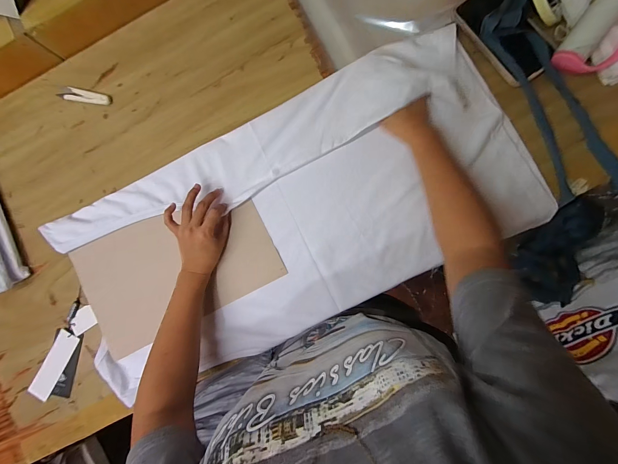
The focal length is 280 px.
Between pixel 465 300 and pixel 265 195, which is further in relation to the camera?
pixel 265 195

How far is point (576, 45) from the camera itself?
0.39 meters

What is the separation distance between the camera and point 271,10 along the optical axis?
0.48 meters

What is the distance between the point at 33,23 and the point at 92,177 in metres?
0.25

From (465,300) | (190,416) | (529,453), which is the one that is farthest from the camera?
(190,416)

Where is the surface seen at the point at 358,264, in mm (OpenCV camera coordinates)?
(78, 51, 446)

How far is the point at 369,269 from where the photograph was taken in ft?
1.46

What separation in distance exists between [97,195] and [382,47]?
1.765ft

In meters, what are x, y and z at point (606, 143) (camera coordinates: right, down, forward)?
(0.447, -0.134, 0.428)

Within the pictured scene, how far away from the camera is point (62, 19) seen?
0.47 metres

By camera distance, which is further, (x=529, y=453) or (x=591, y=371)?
(x=591, y=371)

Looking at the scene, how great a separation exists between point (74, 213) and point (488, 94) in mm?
704

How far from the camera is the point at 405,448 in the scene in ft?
0.61

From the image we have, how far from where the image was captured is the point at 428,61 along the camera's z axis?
0.44 metres

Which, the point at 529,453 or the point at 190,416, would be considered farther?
the point at 190,416

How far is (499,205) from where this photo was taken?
431mm

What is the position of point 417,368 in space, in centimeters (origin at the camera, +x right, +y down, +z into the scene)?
(8.5, 10.7, 22.2)

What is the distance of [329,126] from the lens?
446 millimetres

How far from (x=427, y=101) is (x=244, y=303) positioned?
0.42m

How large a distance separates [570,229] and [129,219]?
92.2 cm

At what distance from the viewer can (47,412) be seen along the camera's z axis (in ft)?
1.57

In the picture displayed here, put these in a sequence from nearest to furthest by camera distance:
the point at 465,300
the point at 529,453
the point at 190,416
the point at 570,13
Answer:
the point at 529,453 → the point at 465,300 → the point at 190,416 → the point at 570,13

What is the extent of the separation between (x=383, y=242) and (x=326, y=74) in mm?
290
